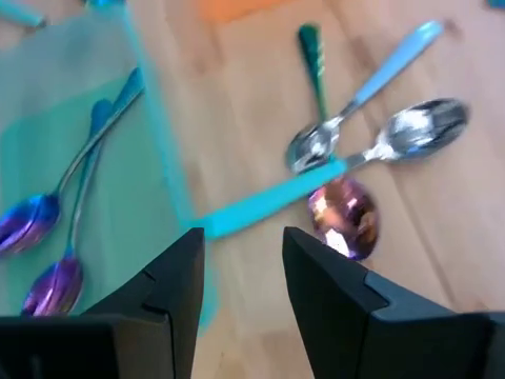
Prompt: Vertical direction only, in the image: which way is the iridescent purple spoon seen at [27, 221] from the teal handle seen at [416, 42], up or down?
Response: down

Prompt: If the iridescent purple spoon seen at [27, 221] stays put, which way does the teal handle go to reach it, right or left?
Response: left

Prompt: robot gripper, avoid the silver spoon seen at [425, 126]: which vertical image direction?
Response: down

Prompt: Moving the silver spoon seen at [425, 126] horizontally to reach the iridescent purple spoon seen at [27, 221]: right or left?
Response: left

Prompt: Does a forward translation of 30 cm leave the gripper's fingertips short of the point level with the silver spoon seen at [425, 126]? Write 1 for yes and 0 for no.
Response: 0

